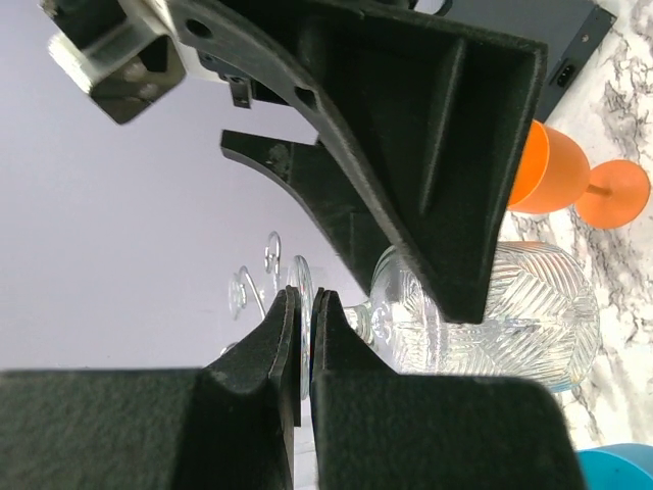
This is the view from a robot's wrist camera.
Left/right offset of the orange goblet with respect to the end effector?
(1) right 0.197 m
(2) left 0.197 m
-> 1
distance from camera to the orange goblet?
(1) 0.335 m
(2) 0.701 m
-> 1
